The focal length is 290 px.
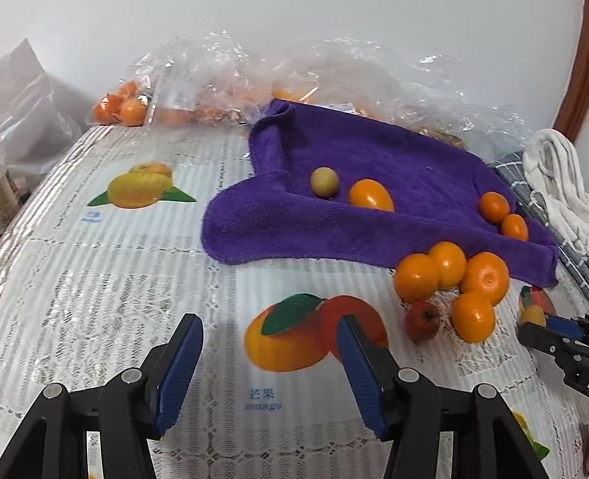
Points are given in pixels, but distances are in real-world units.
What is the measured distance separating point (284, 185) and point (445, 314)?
0.468 ft

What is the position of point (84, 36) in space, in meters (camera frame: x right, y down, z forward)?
(-0.334, -0.343, 0.279)

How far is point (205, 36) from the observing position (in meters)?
0.275

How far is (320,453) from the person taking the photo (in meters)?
0.102

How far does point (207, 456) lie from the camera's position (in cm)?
9.1

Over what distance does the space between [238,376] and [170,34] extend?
0.458 m

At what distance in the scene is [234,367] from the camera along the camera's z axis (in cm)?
12.5

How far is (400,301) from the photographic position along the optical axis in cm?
17.7

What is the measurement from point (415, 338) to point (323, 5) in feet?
1.454

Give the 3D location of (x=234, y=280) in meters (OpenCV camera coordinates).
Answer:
(-0.035, 0.024, 0.162)

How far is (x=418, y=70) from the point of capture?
13.60 inches

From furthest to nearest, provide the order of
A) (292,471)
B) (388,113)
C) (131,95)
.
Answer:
(388,113) > (131,95) > (292,471)

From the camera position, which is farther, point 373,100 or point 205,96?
point 373,100

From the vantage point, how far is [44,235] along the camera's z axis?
5.79 inches

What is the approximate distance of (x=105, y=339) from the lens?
11.5cm

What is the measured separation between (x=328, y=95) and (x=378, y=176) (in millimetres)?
142

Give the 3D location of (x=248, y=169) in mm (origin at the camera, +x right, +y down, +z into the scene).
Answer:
(-41, -63, 250)

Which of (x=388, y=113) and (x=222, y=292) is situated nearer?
(x=222, y=292)

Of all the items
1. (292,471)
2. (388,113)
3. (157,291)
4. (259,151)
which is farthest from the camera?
(388,113)

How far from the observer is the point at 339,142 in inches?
12.89

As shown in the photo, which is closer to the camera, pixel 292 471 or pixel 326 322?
pixel 292 471

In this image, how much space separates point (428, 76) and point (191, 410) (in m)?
0.480

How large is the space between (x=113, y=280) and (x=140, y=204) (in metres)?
0.072
